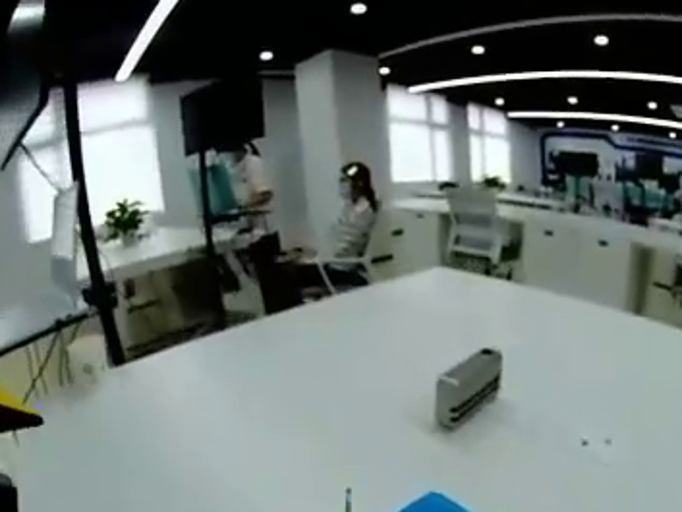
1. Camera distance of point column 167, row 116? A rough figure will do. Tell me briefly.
It's about 14 ft away.
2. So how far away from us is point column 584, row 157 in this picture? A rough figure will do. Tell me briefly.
15 ft from the camera.
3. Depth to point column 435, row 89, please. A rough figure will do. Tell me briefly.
Around 19 ft.
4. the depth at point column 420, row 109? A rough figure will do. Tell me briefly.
19 ft.
